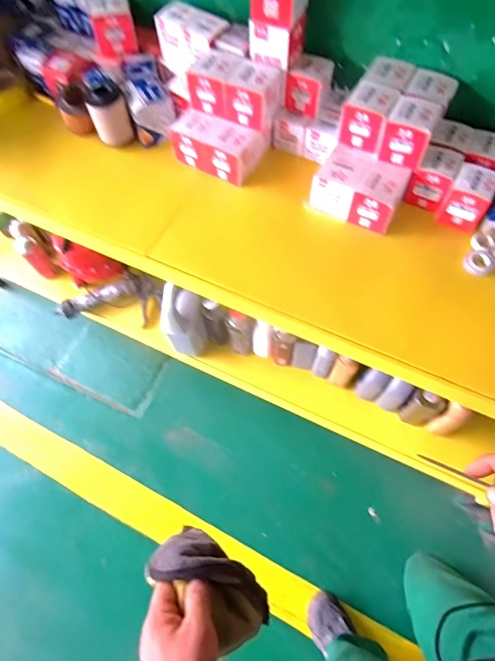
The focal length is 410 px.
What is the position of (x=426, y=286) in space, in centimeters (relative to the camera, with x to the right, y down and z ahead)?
(34.5, -8.4, 78.7)

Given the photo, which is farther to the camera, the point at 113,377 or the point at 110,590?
the point at 113,377

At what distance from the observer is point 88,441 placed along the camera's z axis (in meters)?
1.374

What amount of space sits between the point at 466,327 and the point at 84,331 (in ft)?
4.231

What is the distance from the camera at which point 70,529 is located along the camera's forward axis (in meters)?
1.249

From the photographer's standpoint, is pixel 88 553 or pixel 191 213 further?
pixel 88 553

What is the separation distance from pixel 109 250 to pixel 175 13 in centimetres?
49.6

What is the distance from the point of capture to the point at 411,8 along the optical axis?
0.700 m

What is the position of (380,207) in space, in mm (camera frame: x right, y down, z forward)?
(243, -225, 748)

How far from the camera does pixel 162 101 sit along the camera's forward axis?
84.3cm

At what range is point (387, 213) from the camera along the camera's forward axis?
750mm

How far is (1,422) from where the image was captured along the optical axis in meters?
1.377

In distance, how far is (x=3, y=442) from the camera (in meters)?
1.345

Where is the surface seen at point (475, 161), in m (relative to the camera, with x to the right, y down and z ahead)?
(0.426, -0.316, 0.763)

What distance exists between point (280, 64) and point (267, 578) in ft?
4.327

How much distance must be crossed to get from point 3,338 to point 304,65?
53.62 inches

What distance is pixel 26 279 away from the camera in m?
1.358

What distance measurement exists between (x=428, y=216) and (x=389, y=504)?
2.933 feet

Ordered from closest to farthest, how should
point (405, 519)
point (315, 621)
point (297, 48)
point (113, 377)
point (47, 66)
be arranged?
1. point (297, 48)
2. point (47, 66)
3. point (315, 621)
4. point (405, 519)
5. point (113, 377)

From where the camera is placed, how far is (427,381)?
2.274 feet

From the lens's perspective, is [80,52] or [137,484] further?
[137,484]

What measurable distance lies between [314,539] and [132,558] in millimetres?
568

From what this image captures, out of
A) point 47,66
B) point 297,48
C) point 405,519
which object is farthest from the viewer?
point 405,519
